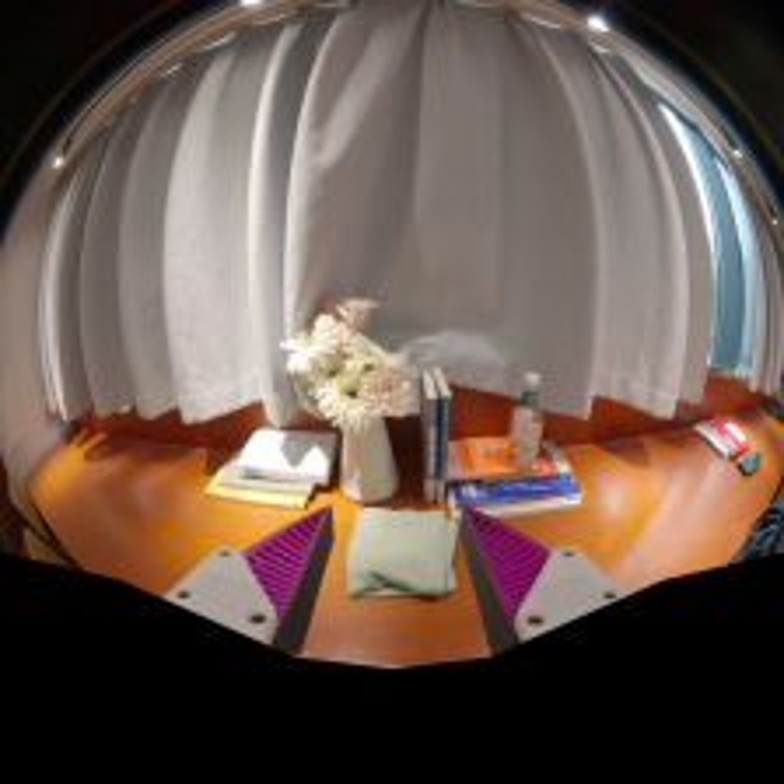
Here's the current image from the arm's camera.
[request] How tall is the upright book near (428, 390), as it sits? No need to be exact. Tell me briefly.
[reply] The upright book near (428, 390) rises 24 cm from the table.
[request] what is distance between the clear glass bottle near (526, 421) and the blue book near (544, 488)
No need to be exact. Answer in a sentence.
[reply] The straight-line distance between the clear glass bottle near (526, 421) and the blue book near (544, 488) is 16 cm.
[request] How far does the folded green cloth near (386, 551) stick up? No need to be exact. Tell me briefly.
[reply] The folded green cloth near (386, 551) stands 3 cm high.
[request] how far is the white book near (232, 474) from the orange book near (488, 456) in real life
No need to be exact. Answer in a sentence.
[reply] The vector from the orange book near (488, 456) to the white book near (232, 474) has a length of 61 cm.
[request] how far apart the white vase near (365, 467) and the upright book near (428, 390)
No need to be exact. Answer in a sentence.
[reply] The distance separating the white vase near (365, 467) and the upright book near (428, 390) is roughly 20 cm.
